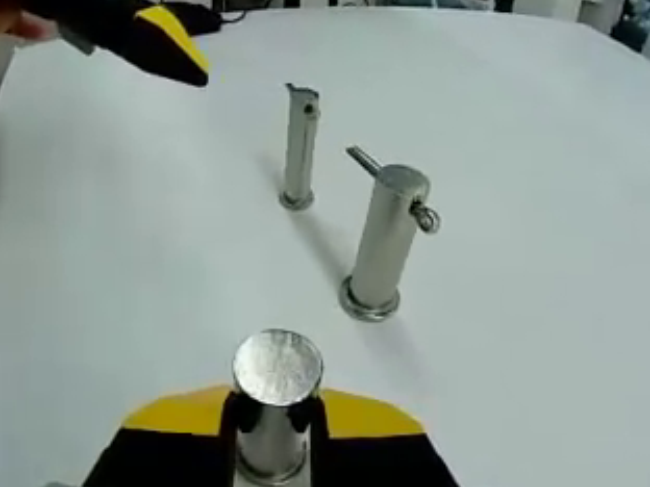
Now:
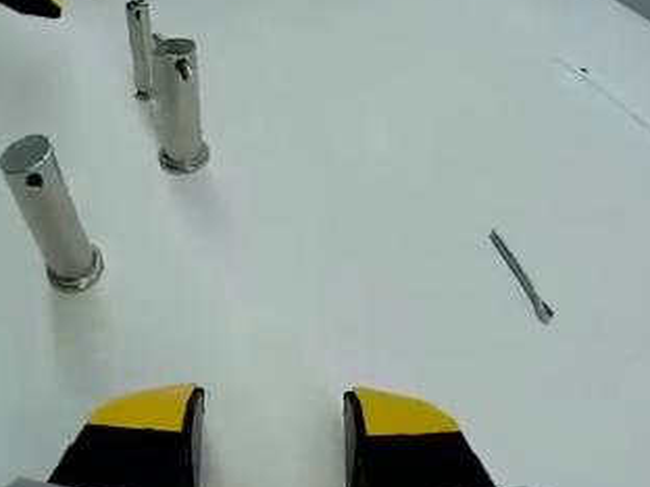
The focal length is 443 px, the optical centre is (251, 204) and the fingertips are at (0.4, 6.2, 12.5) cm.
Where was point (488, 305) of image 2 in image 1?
[648, 443]
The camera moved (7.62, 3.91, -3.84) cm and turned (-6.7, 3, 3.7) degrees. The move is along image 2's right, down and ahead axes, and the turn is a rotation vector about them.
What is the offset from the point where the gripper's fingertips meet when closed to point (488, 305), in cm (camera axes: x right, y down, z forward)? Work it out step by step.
Match in image 1: (648, 443)
Lens distortion: too large to triangulate
Depth ≈ 16.4 cm
Right of the camera ≈ 10.0 cm
Down from the camera ≈ 4.3 cm
Offset = (right, down, depth) - fingertips = (10.0, 4.3, 16.4) - (0.4, 6.2, 12.5) = (9.6, -1.9, 3.9) cm
Would closing now pinch that exact spot? no
